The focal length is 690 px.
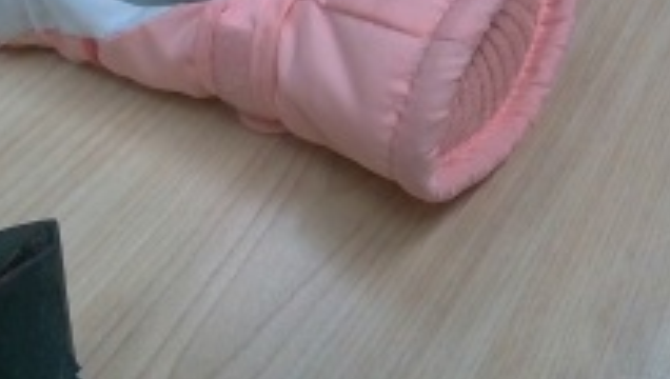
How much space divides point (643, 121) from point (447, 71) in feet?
0.226

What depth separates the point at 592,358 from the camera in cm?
12.9

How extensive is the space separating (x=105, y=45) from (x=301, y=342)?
9.7cm

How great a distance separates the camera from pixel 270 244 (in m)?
0.150

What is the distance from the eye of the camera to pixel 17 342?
0.079m

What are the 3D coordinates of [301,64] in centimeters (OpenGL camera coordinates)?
(-0.7, 2.6, -14.7)

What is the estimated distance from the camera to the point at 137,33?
0.172 metres

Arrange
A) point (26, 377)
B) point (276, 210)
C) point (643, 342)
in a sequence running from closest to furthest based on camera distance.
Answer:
point (26, 377)
point (643, 342)
point (276, 210)

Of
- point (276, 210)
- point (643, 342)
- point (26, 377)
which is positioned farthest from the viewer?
point (276, 210)

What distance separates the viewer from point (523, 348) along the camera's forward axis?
13.1 centimetres

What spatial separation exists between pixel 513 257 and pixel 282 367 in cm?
5.4

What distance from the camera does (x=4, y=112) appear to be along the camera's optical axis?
0.601 feet

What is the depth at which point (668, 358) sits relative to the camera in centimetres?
12.9

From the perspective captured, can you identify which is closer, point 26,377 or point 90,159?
point 26,377

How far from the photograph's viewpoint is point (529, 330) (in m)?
0.134

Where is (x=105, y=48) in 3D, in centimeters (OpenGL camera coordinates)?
(-6.0, 3.6, -18.0)

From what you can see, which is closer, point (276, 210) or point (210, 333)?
point (210, 333)

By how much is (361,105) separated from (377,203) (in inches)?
1.08

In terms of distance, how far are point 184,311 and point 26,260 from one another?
0.195 feet

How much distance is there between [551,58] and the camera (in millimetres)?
165

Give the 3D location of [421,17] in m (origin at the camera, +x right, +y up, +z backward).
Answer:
(0.017, 0.034, -0.136)

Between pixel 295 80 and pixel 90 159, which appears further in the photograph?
pixel 90 159

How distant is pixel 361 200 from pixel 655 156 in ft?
0.234
